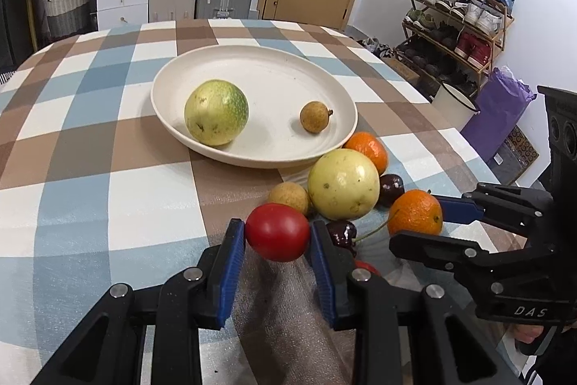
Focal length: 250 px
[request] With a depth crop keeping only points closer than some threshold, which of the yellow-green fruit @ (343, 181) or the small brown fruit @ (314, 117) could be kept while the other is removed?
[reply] The yellow-green fruit.
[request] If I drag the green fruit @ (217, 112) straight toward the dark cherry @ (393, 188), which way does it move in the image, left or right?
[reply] Right.
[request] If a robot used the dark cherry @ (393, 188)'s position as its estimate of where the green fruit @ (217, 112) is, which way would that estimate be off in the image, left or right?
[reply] Right.
